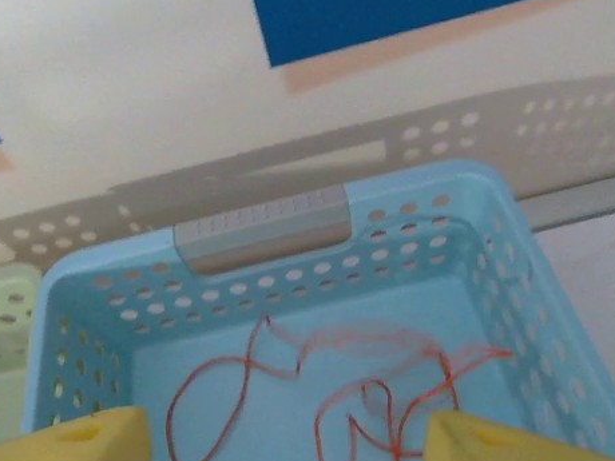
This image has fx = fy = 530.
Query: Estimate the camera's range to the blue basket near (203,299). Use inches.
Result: Approximately 10.4 in
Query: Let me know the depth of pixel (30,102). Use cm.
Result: Approximately 21.2 cm
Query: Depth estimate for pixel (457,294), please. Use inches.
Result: Approximately 11.1 in
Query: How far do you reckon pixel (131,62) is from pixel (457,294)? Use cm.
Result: Approximately 19.5 cm
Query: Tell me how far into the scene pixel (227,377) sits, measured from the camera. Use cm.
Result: Approximately 27.5 cm
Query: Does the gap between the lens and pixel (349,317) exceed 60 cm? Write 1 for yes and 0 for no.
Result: 0
